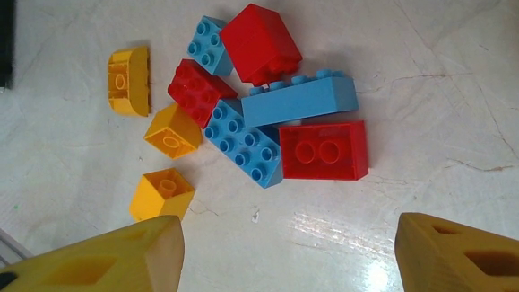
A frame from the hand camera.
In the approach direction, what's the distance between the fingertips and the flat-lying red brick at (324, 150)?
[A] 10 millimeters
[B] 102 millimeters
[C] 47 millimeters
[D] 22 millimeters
B
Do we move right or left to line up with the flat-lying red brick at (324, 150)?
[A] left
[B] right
B
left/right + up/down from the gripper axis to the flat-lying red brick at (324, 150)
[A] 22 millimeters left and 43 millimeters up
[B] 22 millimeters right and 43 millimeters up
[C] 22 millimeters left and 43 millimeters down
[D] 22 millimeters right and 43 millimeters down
D
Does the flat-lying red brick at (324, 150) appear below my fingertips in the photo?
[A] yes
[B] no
B
